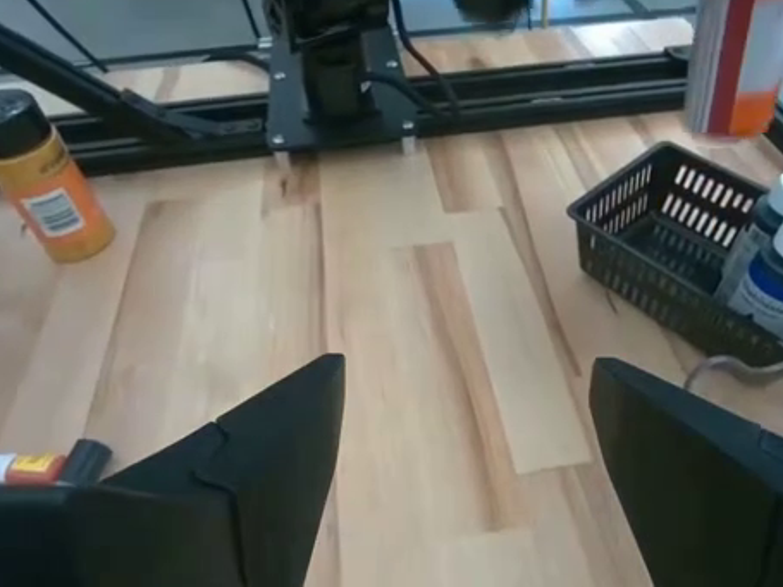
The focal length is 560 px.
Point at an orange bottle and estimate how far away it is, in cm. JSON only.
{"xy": [4, 124], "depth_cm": 32.7}
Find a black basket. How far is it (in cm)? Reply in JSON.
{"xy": [661, 217], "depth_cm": 40.2}
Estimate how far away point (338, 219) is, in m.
0.422
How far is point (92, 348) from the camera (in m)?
0.348
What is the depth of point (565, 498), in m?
0.279
